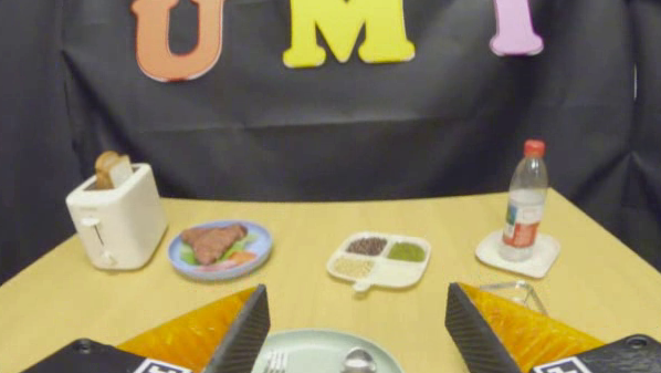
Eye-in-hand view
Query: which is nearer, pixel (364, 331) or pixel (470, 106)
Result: pixel (364, 331)
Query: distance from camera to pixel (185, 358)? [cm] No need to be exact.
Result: 9cm
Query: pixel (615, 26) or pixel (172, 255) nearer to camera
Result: pixel (172, 255)
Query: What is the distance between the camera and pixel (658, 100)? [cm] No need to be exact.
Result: 65cm
